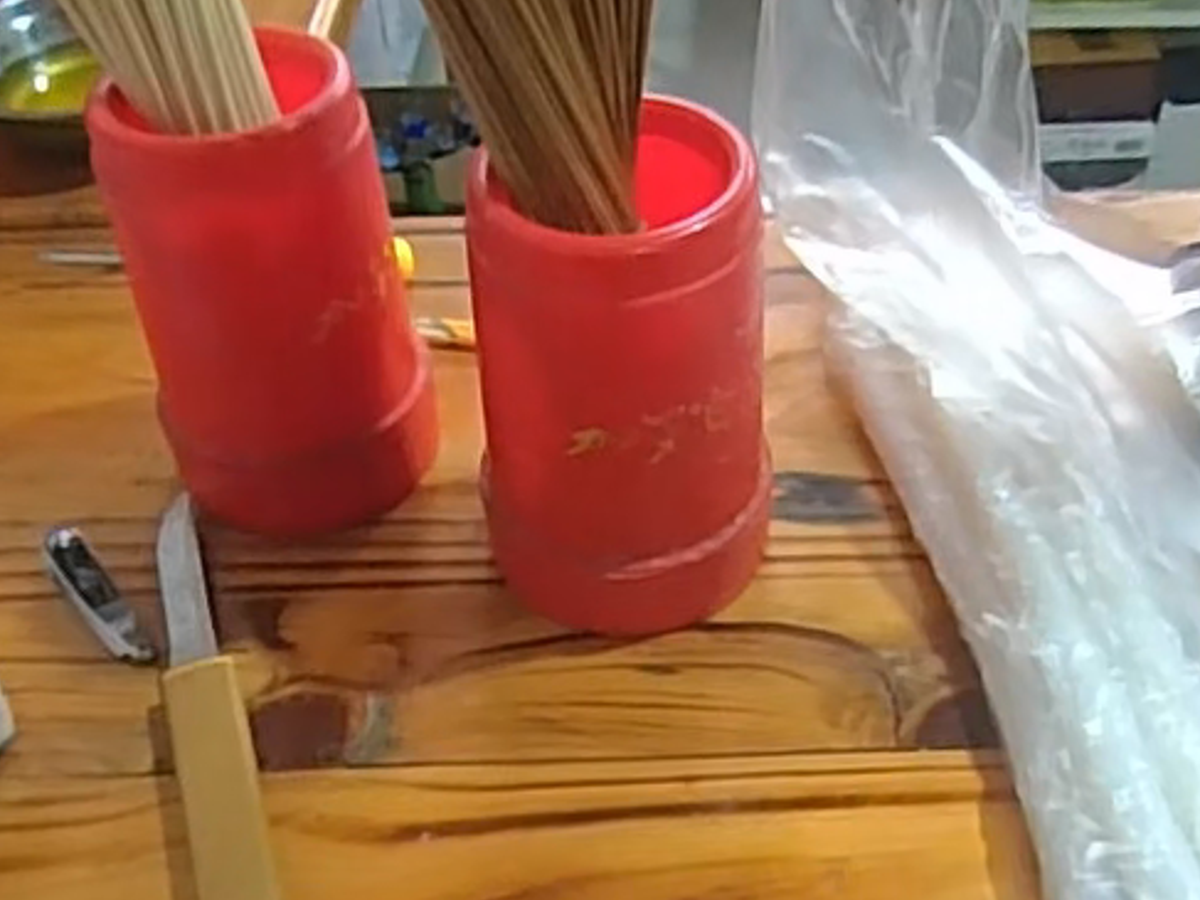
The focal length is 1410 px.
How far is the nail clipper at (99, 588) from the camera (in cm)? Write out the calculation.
Edge pixels: (51, 530), (142, 666)
True span ≈ 5.5 cm
Span in the image = √((142 − 51)² + (666 − 530)²) = 164 px
Depth = focal length × true span ÷ span in the image = 1410 × 5.5 ÷ 164 = 47.3 cm
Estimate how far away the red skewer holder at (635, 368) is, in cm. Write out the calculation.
Edge pixels: (646, 96), (666, 633)
True span ≈ 16.5 cm
Span in the image = √((666 − 646)² + (633 − 96)²) = 537 px
Depth = focal length × true span ÷ span in the image = 1410 × 16.5 ÷ 537 = 43.3 cm
